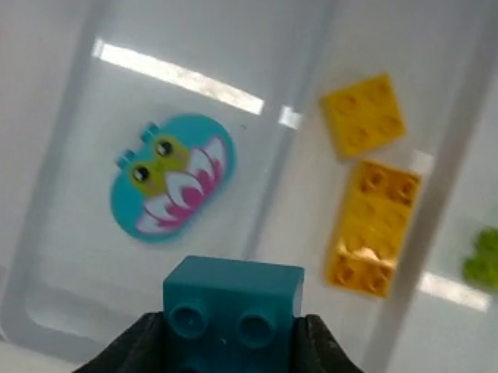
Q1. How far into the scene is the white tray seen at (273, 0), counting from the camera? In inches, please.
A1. ~11 inches

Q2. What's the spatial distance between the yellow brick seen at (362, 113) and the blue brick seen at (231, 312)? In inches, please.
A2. ~7 inches

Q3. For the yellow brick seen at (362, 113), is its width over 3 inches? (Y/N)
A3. N

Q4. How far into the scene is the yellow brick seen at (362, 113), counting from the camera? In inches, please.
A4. ~11 inches

